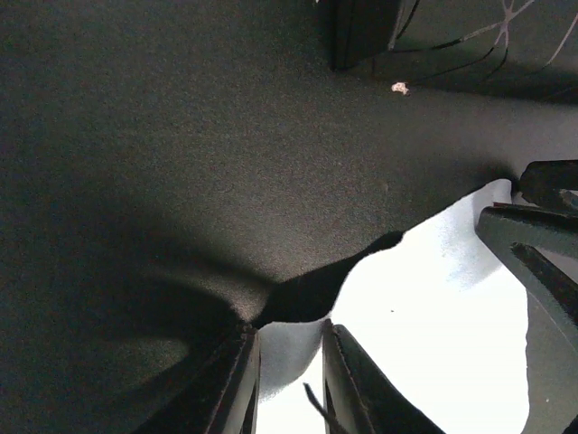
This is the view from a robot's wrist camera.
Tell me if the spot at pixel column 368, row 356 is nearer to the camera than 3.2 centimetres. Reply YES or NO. NO
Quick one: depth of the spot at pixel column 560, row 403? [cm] approx. 20.4 centimetres
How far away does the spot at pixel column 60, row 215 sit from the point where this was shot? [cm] approx. 7.3 centimetres
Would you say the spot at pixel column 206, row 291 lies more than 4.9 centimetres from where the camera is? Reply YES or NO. YES
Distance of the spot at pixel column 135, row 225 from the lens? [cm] approx. 8.1 centimetres
